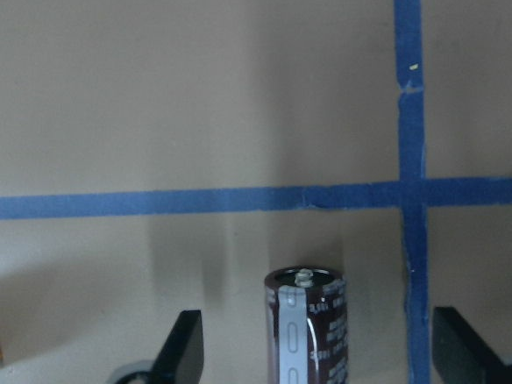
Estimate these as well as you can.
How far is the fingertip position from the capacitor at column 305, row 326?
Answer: 28 millimetres.
